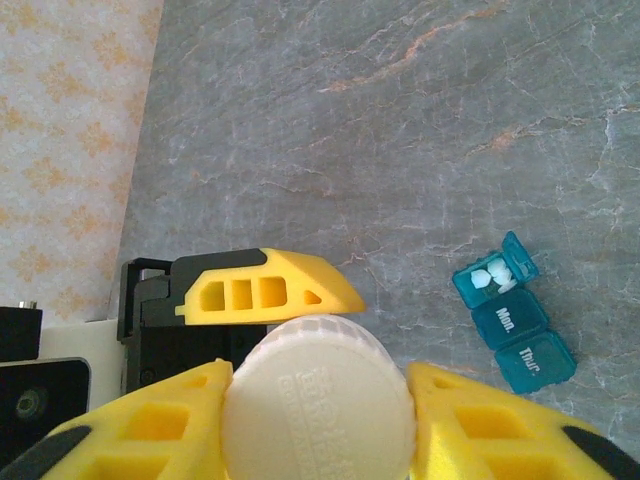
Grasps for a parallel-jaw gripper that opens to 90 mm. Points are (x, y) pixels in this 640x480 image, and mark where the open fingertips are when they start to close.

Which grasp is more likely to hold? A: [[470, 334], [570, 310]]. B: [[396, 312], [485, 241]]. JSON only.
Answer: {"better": "A", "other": "slips"}

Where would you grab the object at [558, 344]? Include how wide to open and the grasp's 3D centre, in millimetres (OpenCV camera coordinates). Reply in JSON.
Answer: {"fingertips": [[450, 323], [576, 258]], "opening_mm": 88, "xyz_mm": [118, 37, 249]}

